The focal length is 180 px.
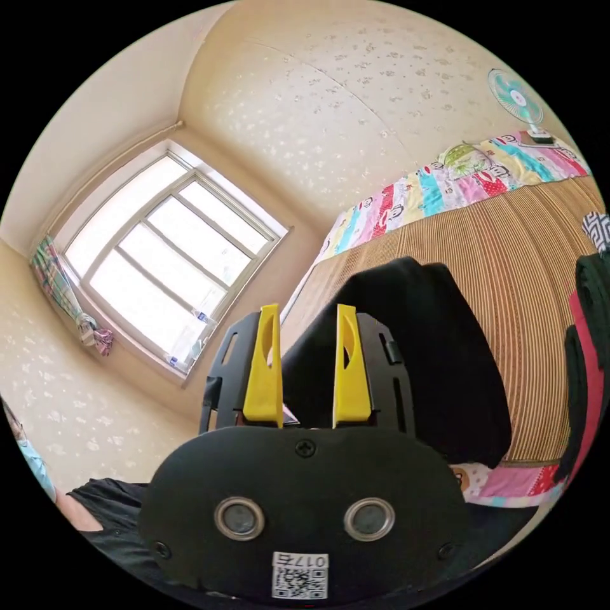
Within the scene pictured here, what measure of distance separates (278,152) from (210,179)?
836 mm

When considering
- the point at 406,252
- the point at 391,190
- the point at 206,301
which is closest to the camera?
the point at 406,252

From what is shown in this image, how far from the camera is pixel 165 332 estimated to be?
1273mm

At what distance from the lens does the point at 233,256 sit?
1.67 m

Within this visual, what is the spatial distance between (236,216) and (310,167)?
93.8 cm

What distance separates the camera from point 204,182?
1500 millimetres

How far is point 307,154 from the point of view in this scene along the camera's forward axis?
121.2cm

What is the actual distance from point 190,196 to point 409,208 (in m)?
2.03

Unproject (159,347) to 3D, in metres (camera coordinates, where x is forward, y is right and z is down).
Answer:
(1.208, -1.231, 0.313)

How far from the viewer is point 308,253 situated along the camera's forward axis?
1855 mm

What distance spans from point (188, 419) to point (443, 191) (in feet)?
7.63

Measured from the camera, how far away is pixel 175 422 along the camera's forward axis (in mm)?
973

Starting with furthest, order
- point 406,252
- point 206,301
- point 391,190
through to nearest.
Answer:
point 206,301, point 391,190, point 406,252

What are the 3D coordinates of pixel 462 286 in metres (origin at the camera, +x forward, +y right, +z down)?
(0.373, 0.443, -0.066)

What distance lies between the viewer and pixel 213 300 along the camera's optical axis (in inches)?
59.55

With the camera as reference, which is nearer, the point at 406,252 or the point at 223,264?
the point at 406,252

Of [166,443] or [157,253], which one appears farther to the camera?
[157,253]

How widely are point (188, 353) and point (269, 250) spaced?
1268mm

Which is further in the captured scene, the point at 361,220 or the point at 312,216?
the point at 312,216

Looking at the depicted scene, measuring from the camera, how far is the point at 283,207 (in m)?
1.78

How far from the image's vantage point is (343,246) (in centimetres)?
114.8

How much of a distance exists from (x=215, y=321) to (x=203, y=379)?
510 mm

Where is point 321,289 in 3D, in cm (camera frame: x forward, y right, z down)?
(101.9, 10.7, -12.3)
